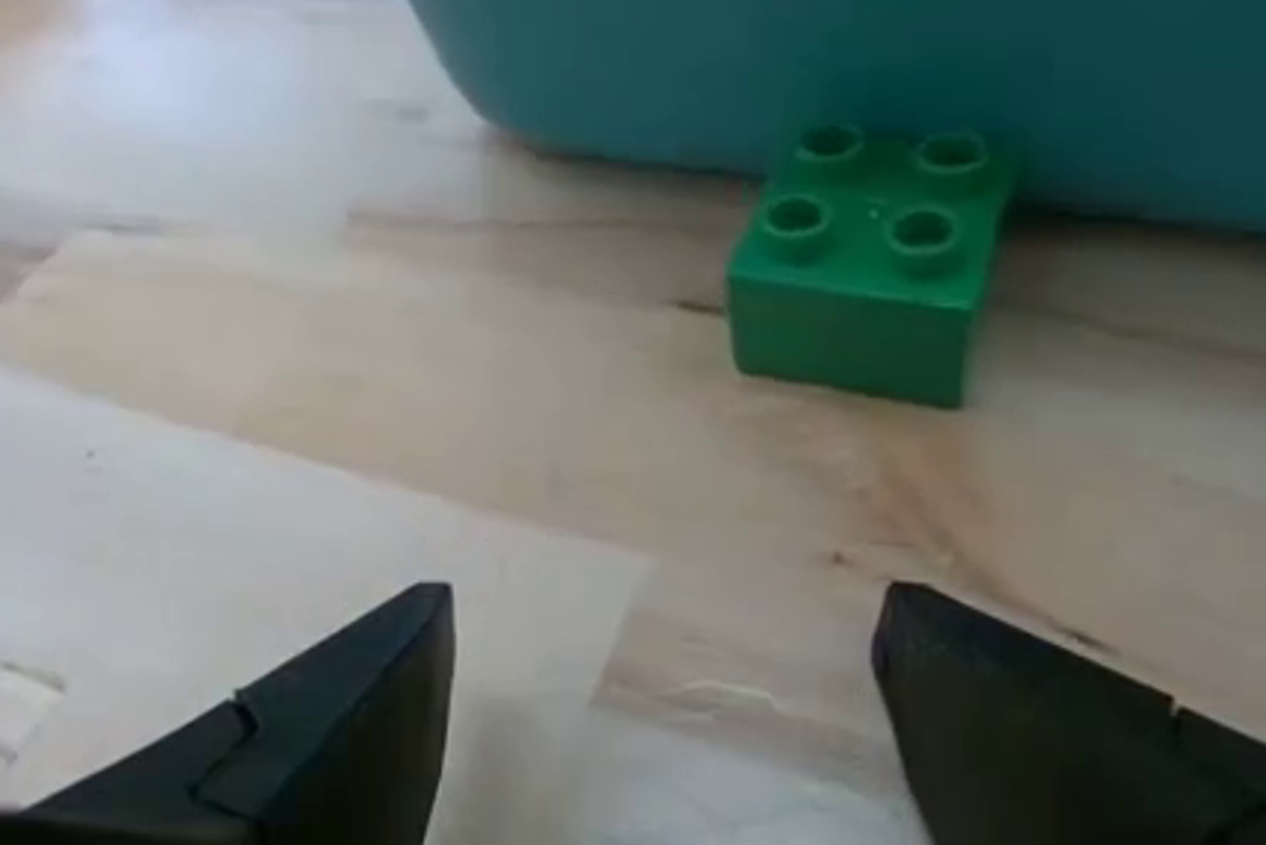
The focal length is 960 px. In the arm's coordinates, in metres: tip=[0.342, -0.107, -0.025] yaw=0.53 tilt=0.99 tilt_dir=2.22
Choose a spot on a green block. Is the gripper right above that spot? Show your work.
Green block: at (864, 263)
Where the gripper would land: (684, 655)
Error right in the picture ≈ 0.028 m
Error up in the picture ≈ 0.046 m
Picture right, in the arm's axes = (cos(yaw), sin(yaw)) = (cos(0.53), sin(0.53)) = (0.863, 0.506)
Picture up, in the arm's axes = (-sin(yaw), cos(yaw)) = (-0.506, 0.863)
Move = error right × picture right + error up × picture up = 0.028 × (0.863, 0.506) + 0.046 × (-0.506, 0.863) = (0.001, 0.054) m
New position = tip + move = (0.342, -0.107) + (0.001, 0.054) = (0.343, -0.053) m
Distance to move = √(0.001² + 0.054²) = 0.054 m
Lined up (within 0.02 m)? 0.054 ≥ 0.02, so no
